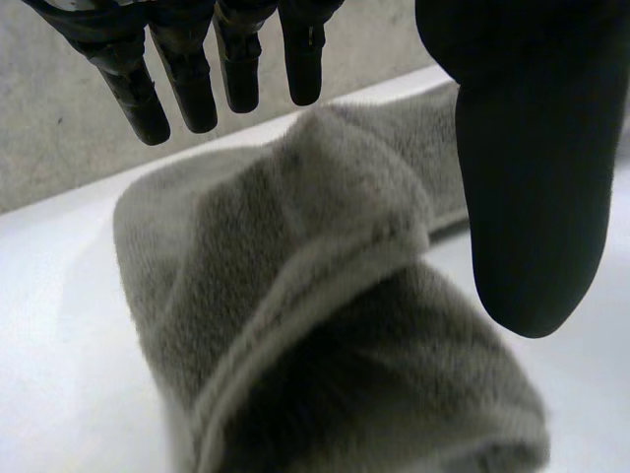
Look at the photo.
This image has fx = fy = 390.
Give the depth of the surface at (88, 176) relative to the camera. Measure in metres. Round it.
0.61 m
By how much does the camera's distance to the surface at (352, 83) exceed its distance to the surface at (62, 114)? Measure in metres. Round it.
0.19 m
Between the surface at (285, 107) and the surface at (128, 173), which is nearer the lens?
the surface at (128, 173)
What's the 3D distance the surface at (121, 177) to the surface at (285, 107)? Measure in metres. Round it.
0.31 m
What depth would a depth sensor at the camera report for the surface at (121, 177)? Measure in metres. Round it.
0.60 m
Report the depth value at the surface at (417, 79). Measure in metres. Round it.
0.75 m
